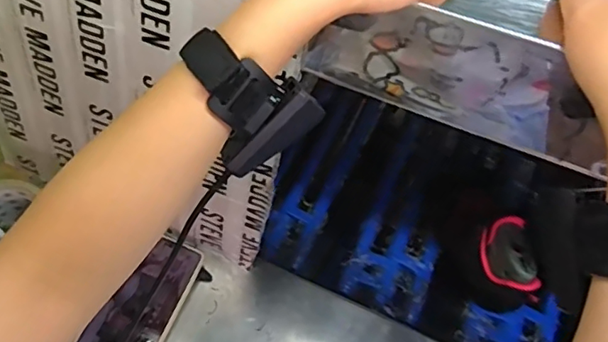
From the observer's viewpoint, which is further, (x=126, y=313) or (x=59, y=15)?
(x=126, y=313)

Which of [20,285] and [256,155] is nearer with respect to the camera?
[20,285]

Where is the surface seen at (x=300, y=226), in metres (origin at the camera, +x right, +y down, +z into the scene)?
(-0.006, 0.069, 0.681)

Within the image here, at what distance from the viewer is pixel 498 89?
82.0 centimetres

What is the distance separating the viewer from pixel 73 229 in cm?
28.1

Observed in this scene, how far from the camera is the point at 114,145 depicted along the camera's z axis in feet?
0.968

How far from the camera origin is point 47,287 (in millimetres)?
269

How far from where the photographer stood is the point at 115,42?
44.5 centimetres

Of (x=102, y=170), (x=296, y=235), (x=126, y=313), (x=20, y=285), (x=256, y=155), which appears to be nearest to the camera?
(x=20, y=285)

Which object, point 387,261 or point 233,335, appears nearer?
point 233,335

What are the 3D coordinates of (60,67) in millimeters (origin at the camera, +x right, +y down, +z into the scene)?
(-227, -97, 490)

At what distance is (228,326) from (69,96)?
283 mm

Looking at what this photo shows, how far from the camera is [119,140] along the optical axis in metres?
0.296

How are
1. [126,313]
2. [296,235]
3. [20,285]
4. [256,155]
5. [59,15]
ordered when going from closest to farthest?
[20,285] → [256,155] → [59,15] → [126,313] → [296,235]

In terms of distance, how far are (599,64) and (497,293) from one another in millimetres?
416

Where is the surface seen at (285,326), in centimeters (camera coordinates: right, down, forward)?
(-2.0, 16.4, 57.3)

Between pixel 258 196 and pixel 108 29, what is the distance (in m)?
0.198

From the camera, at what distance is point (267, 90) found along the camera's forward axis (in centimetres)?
30.7

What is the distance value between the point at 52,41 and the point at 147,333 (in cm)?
29.4

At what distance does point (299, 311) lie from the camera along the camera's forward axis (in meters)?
0.592

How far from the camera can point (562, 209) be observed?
1.076 feet

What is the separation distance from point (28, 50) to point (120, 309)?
270 millimetres

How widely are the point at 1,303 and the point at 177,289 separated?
0.304 m
